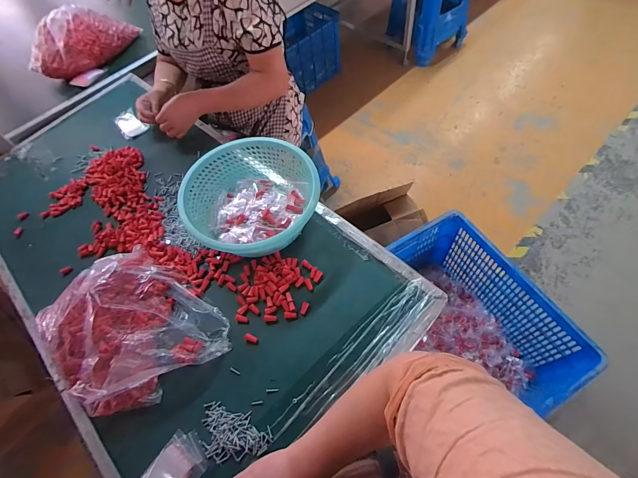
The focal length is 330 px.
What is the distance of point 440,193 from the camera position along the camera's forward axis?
1667mm

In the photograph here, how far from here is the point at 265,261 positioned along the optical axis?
0.68 m

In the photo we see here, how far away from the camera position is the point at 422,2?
188.7cm

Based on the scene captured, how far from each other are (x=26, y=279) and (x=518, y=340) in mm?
1496

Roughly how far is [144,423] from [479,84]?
2361 millimetres

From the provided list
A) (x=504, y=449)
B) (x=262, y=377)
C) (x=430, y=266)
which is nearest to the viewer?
(x=504, y=449)

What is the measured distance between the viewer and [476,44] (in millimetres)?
2250

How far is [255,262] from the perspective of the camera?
2.229 feet

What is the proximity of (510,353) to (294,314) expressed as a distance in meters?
1.01

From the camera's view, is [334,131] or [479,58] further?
[479,58]

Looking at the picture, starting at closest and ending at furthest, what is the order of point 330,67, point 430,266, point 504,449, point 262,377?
point 504,449 → point 262,377 → point 430,266 → point 330,67

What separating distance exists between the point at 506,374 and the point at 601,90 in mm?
1715

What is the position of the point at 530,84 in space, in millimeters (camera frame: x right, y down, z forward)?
(1284, -938, 2006)

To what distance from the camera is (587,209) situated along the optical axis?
1.50 meters

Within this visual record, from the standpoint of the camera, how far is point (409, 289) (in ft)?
2.02

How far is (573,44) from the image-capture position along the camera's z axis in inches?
82.43

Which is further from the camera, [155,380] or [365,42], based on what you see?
[365,42]

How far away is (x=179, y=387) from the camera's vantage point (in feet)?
1.94

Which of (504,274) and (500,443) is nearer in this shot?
(500,443)

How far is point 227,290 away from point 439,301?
0.41m

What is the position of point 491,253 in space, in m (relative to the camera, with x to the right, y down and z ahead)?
(0.577, 0.049, 1.106)

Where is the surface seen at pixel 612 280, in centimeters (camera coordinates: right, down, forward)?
(123.1, 17.3, 138.9)

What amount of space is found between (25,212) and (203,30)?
2.133 ft
